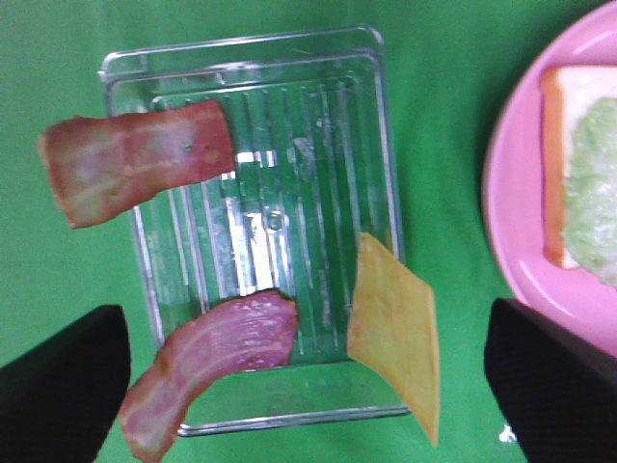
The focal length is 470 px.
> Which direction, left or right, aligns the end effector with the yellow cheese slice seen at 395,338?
Right
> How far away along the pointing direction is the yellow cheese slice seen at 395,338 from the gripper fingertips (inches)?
4.5 inches
